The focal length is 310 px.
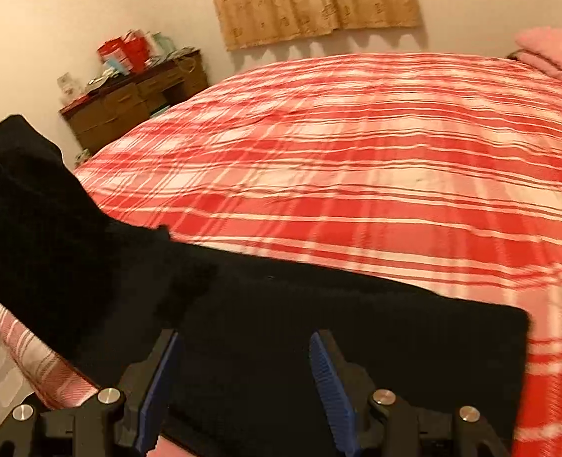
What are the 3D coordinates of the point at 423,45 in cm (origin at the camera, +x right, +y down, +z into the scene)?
(100.8, -125.7, 165.2)

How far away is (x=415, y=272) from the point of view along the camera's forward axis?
202mm

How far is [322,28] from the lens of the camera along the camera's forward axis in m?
1.765

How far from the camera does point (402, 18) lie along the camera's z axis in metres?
1.554

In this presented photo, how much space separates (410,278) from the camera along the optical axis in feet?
0.654

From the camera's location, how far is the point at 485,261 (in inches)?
7.47

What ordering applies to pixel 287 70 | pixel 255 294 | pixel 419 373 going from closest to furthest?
pixel 419 373, pixel 255 294, pixel 287 70

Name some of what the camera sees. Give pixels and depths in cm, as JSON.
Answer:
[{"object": "wooden dresser", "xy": [135, 98], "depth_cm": 179.7}, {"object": "black pants", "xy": [289, 327], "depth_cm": 18.4}, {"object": "red plaid bed", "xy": [390, 162], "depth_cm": 33.6}]

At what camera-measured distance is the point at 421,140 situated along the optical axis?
367 millimetres

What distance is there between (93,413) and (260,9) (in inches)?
96.69

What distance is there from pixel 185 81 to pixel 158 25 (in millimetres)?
791

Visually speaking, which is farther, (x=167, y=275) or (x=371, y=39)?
(x=371, y=39)

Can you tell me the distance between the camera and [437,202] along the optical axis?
258 mm

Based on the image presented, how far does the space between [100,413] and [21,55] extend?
258.8 centimetres

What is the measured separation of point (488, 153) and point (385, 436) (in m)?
0.379

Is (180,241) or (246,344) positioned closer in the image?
(246,344)

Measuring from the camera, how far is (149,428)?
0.062 meters

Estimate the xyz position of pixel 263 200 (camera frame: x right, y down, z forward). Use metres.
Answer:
(-0.019, -0.030, 0.330)
